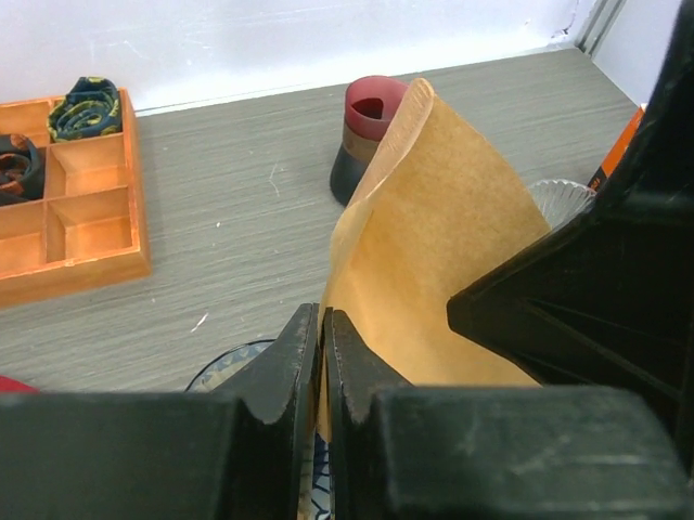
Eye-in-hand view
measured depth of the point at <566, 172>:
0.619 m
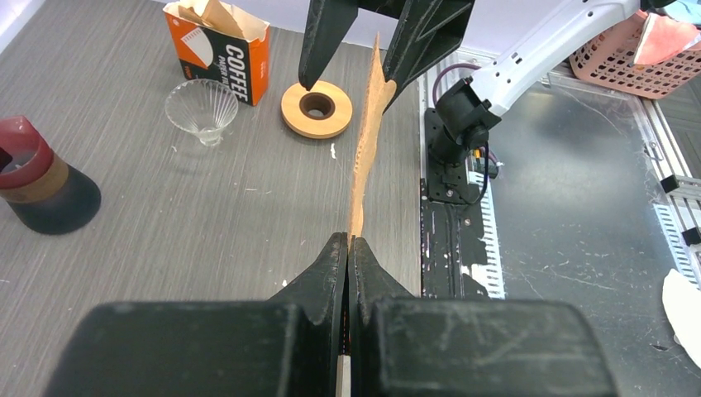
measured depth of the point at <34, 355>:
0.393 m
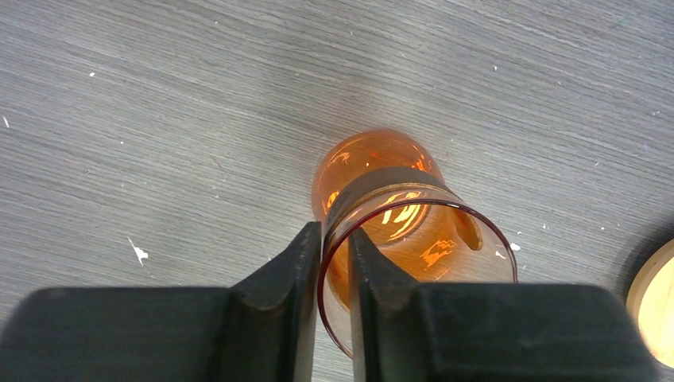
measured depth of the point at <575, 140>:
0.236 m
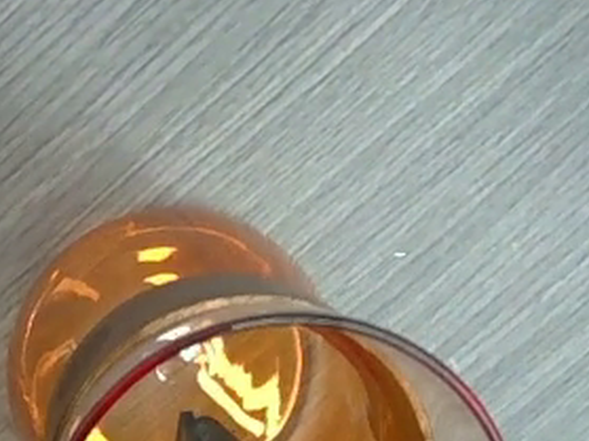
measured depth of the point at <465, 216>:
0.275 m
